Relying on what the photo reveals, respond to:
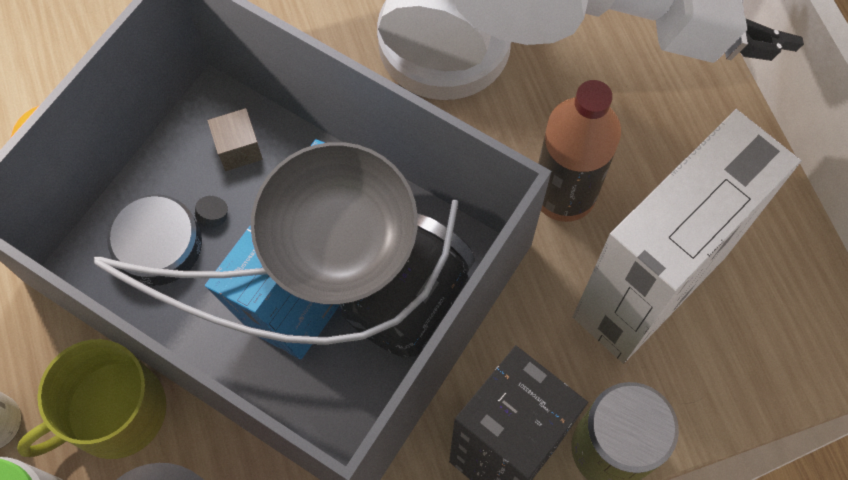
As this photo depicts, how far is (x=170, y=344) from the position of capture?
3.130 feet

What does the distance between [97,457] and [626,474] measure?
0.47 meters

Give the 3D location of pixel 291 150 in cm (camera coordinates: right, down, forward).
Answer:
(-13.6, -9.2, 102.9)

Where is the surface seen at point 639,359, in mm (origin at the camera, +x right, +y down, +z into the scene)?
(204, 113, 950)

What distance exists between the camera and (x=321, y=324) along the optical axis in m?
0.93

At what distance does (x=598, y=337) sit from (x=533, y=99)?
0.27m

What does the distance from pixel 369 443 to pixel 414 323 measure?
15.7cm

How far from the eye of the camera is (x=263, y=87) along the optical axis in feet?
3.39

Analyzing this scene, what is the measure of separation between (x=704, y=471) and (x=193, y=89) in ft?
3.45

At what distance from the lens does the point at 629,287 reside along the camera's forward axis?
0.81 meters

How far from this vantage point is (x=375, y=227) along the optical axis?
34.28 inches

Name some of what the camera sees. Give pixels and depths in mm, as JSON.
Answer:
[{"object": "can", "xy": [155, 237], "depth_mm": 957}]

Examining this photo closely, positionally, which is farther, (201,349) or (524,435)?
(201,349)

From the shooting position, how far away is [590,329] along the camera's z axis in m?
0.95

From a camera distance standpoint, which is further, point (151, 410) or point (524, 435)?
point (151, 410)

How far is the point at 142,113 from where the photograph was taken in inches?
39.36

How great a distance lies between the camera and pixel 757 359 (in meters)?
0.95

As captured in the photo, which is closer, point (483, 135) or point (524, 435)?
point (524, 435)
